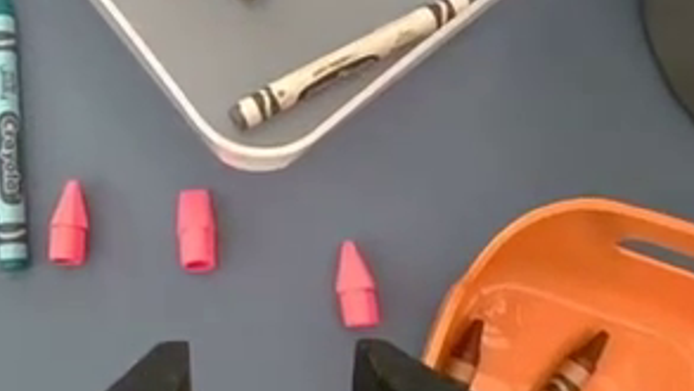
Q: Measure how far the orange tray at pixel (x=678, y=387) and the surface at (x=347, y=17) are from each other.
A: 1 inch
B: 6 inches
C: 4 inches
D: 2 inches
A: B
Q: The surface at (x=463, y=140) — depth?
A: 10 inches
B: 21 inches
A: A
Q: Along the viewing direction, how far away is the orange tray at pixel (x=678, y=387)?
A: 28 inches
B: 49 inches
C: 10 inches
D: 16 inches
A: C
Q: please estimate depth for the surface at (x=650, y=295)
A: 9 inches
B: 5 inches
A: A
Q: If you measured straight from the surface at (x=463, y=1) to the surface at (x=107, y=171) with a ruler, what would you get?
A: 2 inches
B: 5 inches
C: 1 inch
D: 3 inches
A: B
